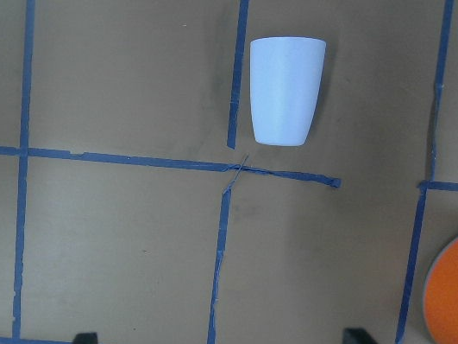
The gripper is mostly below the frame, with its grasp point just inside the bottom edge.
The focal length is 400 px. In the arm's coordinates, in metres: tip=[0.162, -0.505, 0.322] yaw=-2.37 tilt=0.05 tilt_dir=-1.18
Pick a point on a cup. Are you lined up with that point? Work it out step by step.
Cup: pixel (285, 63)
Going straight down, the gripper lands at: (195, 227)
Error right in the image: about 0.090 m
Error up in the image: about 0.172 m
Image right, in the arm's axes = (cos(yaw), sin(yaw)) = (cos(-2.37), sin(-2.37)) = (-0.717, -0.697)
Image up, in the arm's axes = (-sin(yaw), cos(yaw)) = (0.697, -0.717)
Move = error right * image right + error up * image up = 0.090 * (-0.717, -0.697) + 0.172 * (0.697, -0.717) = (0.055, -0.186) m
New position = tip + move = (0.162, -0.505) + (0.055, -0.186) = (0.217, -0.691) m
Distance to move = sqrt(0.055^2 + (-0.186)^2) = 0.194 m
Lined up (within 0.02 m)? 0.194 >= 0.02, so no
